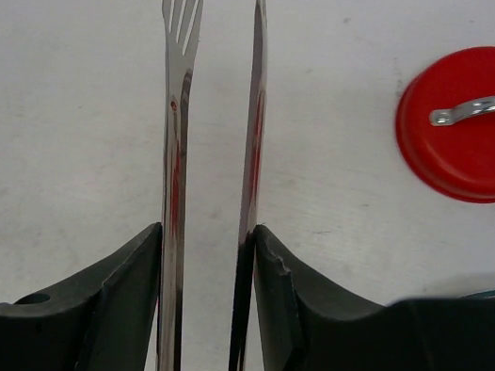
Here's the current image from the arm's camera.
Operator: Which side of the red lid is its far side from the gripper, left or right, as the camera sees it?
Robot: right
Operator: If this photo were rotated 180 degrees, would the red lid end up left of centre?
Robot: yes
